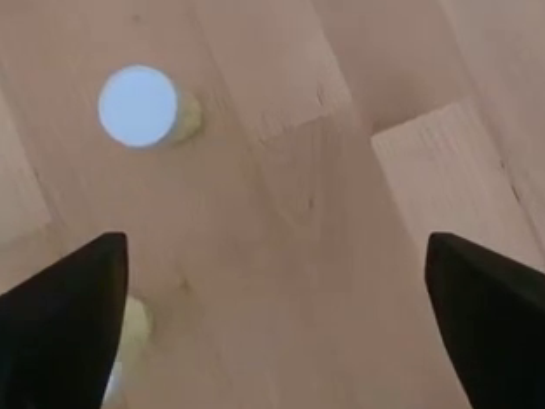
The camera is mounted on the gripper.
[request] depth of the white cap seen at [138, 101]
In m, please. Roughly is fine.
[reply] 0.18 metres
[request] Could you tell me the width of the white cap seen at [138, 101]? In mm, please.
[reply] 26 millimetres
